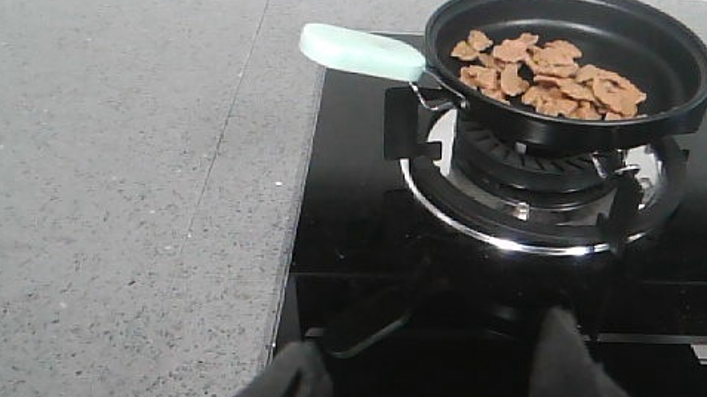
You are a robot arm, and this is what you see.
Question: In image pixels, stepping by dx = x of the meat minus x of the pale handle moves you which way, right or left?
Answer: Right.

Question: Asked to hand over the left-hand one of the two as seen in the picture, which would you give, the pale handle or the meat?
Answer: The pale handle.

